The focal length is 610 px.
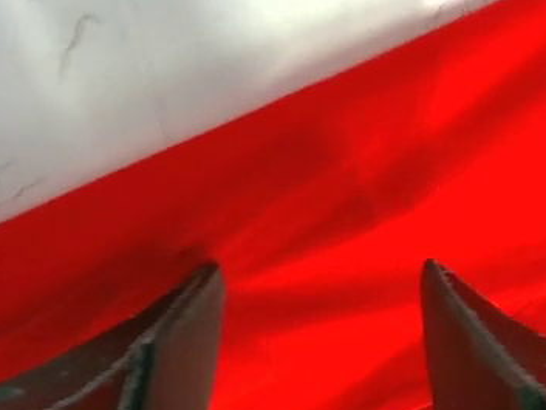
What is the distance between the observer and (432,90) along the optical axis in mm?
150

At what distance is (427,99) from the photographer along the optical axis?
15.0cm

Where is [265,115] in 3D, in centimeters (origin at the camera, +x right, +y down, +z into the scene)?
(-0.2, -2.0, 13.8)

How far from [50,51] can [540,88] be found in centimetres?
12.7

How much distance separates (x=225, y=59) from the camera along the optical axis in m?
0.128

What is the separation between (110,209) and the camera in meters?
0.131

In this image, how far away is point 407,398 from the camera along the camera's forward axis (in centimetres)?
20.1

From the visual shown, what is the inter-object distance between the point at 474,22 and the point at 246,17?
62mm

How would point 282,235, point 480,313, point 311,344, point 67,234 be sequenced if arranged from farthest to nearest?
point 311,344 → point 282,235 → point 67,234 → point 480,313

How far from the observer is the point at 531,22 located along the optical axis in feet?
0.512

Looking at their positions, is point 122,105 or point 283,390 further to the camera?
point 283,390

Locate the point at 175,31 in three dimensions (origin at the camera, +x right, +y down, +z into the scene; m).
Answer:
(-0.019, -0.034, 0.121)

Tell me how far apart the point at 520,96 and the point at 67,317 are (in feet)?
0.424

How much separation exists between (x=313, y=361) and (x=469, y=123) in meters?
0.081

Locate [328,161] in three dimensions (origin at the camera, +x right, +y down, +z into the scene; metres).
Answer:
(0.014, -0.010, 0.145)

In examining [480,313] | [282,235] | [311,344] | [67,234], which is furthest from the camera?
[311,344]

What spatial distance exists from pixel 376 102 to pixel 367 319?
0.066 m

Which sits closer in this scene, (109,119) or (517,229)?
(109,119)

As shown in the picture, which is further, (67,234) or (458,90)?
(458,90)

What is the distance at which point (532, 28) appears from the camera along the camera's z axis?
0.157 metres

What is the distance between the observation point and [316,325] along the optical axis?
17.0cm

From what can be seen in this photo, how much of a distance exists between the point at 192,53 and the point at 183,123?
1.5cm

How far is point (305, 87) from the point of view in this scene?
0.140m
